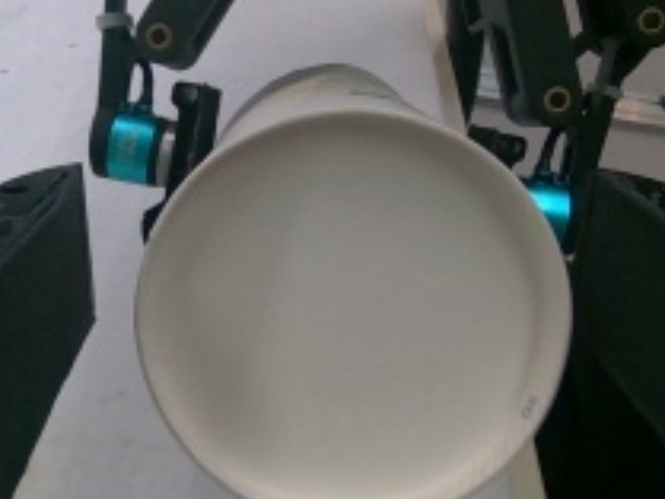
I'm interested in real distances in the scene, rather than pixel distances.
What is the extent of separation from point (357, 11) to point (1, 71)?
0.177 metres

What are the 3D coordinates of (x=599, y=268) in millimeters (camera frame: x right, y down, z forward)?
(38, 3, 103)

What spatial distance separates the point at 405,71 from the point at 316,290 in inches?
10.41

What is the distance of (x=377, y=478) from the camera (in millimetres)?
102

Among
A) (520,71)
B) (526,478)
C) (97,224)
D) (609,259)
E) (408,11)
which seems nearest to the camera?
(609,259)

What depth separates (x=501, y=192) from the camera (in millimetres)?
78

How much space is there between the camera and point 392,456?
0.327 feet

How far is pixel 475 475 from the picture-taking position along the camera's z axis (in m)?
0.099

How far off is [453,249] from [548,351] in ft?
0.053

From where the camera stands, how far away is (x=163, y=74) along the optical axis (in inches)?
11.90

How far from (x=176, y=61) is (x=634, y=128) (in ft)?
4.133

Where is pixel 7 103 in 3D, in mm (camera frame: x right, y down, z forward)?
(-136, -61, 274)

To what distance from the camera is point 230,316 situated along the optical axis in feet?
0.263

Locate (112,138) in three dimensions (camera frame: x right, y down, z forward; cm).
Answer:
(-4.6, -2.3, 13.9)

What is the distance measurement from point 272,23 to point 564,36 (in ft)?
0.746

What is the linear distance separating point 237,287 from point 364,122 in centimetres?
2.4

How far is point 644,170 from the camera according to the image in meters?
1.193

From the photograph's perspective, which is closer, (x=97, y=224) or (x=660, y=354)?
(x=660, y=354)

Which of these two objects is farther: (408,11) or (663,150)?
(663,150)

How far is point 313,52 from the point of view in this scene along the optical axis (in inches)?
12.87

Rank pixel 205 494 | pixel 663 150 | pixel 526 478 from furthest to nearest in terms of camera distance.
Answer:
pixel 663 150 → pixel 526 478 → pixel 205 494

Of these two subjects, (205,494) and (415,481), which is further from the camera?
(205,494)

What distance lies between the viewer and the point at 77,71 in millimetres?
292
